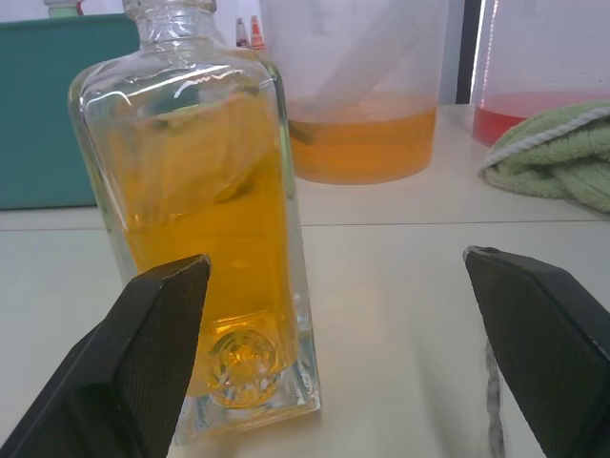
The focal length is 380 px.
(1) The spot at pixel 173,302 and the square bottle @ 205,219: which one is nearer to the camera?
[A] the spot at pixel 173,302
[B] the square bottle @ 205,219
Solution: [A]
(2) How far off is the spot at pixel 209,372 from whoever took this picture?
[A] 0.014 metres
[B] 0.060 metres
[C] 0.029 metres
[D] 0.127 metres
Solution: [D]
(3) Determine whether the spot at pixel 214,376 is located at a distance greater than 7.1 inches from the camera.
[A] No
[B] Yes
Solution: [A]
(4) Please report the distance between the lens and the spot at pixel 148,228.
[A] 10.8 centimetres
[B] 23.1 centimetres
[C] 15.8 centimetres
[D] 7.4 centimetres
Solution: [A]
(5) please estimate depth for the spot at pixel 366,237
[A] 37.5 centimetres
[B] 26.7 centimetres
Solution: [B]
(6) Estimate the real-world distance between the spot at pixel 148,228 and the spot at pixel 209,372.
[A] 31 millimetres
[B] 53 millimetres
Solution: [B]
